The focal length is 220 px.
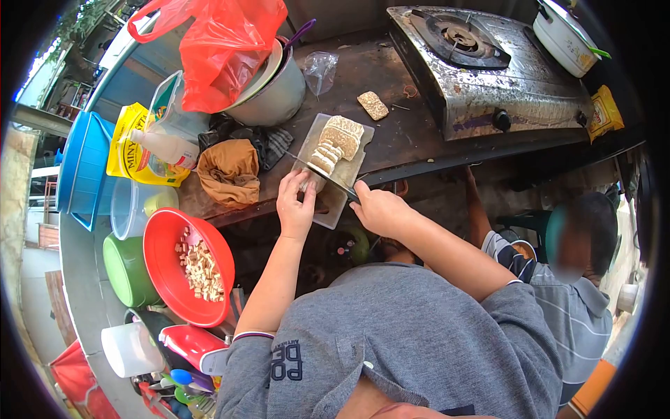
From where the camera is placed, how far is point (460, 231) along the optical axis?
113.0 centimetres

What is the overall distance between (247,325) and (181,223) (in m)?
0.395

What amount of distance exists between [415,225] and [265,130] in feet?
1.379

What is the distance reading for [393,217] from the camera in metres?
0.312

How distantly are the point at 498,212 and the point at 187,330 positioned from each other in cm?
174.3

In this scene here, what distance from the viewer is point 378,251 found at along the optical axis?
1217mm

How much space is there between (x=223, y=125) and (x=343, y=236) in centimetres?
77.9

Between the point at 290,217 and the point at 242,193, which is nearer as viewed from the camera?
the point at 290,217

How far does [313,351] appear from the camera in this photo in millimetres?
199

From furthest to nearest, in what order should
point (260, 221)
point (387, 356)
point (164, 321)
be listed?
point (260, 221), point (164, 321), point (387, 356)

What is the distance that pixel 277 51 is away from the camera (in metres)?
0.347

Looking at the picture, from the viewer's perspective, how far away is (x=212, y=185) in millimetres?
440

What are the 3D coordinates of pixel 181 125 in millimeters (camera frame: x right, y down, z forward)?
(-376, -228, 429)

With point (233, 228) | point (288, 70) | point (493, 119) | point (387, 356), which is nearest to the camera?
point (387, 356)

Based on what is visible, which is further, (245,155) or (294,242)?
(245,155)

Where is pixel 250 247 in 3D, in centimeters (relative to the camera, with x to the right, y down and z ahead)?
(-42.5, 18.8, 114.3)

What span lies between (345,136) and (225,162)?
26.8 centimetres

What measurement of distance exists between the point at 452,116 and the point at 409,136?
0.116 metres

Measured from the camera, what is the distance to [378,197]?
13.49 inches

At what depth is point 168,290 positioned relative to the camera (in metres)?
0.496

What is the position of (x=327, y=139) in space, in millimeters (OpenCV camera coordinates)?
(1, -157, 434)

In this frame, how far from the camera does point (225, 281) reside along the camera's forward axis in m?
0.417
